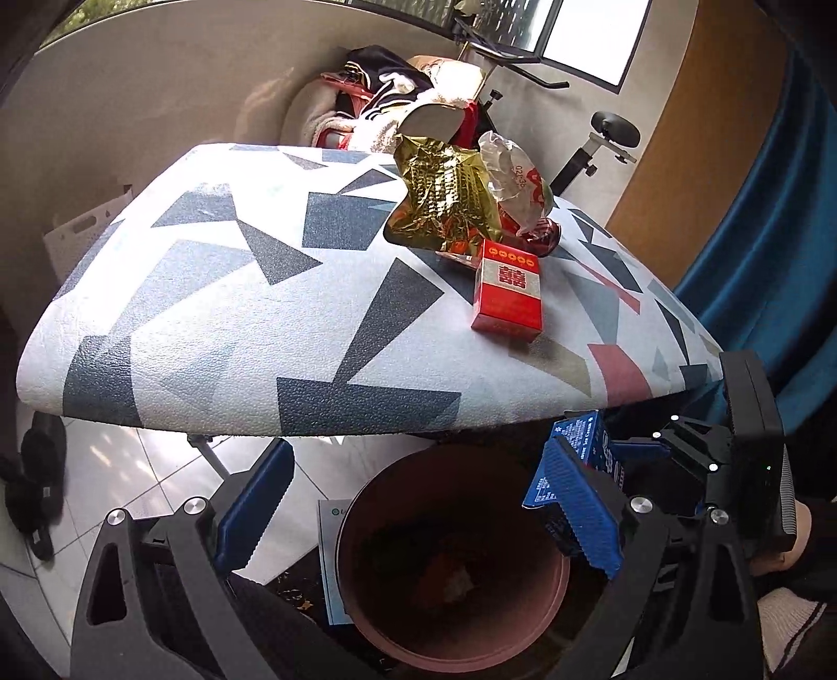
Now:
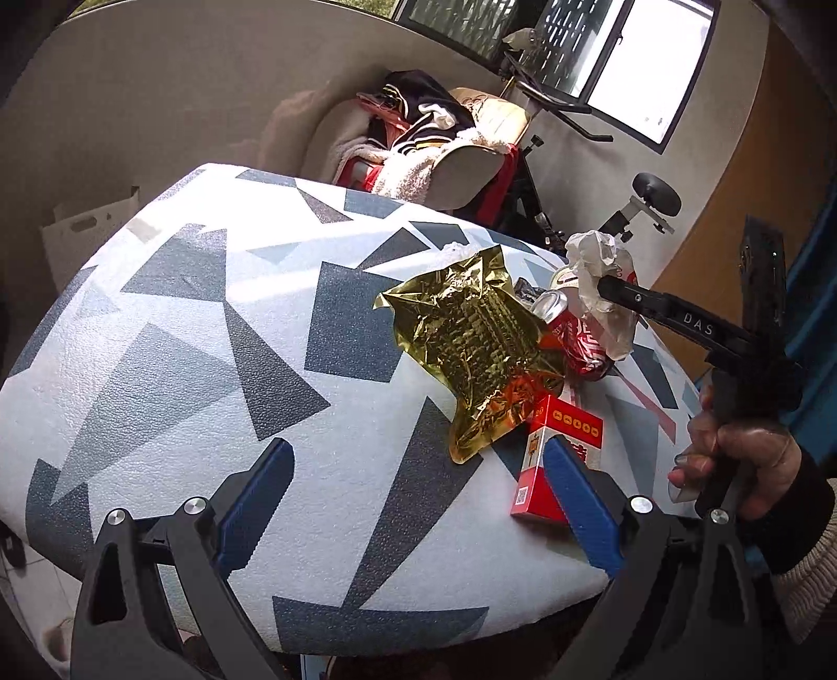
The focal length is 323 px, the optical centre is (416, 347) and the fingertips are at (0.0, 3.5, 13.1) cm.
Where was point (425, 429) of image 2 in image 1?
[395, 274]
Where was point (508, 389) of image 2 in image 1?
[464, 238]
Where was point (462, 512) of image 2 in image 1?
[429, 323]
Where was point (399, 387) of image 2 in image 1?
[374, 252]
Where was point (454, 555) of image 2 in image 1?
[425, 349]
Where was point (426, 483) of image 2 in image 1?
[397, 303]
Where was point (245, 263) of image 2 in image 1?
[248, 198]
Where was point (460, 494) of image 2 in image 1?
[426, 311]
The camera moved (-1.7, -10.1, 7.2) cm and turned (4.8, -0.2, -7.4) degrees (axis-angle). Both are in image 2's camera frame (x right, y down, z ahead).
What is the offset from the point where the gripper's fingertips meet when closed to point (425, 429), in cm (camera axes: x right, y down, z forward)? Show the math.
Same point in image 1: (395, 274)
Lens distortion: small
Without the rotation = (395, 274) rotated by (-4.8, 0.2, 7.4) degrees = (404, 300)
Shift in y = 300 - 429 = -129 px
Pixels from centre = 300 - 347 = -47 px
Depth = (focal length * move down - pixels from centre * move ahead) / shift = (323 * (-10.1) - (-47) * 7.2) / (-129) = (-3262.3 - (-338.4)) / (-129) = -2923.9 / (-129) = 22.7 cm
Right of the camera = (x - centre x) * depth / focal length = (425 - 416) * 22.7 / 323 = 0.6 cm
Down from the camera = (y - centre y) * depth / focal length = (429 - 347) * 22.7 / 323 = 5.8 cm
Offset = (right, down, depth) - fingertips = (0.6, 5.8, 22.7) - (0.0, 3.5, 13.1) = (0.6, 2.3, 9.6) cm
Between the fingers? no
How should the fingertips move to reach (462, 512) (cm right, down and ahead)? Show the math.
Same point in image 1: (429, 323)
Lens distortion: too large to triangulate
Depth ~ 18.3 cm
Right of the camera ~ 2.9 cm
Down from the camera ~ 10.4 cm
Offset = (right, down, depth) - fingertips = (2.9, 10.4, 18.3) - (0.0, 3.5, 13.1) = (2.9, 6.9, 5.2) cm
Between the fingers? no
